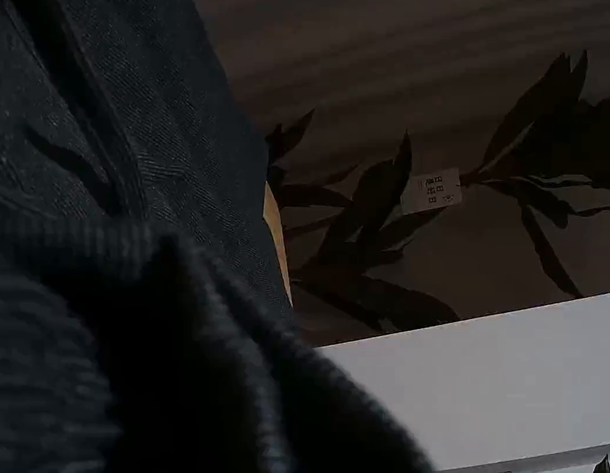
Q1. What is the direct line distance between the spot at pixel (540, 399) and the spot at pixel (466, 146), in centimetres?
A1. 63.2 cm

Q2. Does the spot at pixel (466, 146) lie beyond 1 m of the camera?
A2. yes

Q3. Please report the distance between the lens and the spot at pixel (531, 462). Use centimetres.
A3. 82.2 cm

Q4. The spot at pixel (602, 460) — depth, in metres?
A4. 1.129 m

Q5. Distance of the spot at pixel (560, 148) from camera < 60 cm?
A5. no

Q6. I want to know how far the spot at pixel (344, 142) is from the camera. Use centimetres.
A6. 146.7 cm

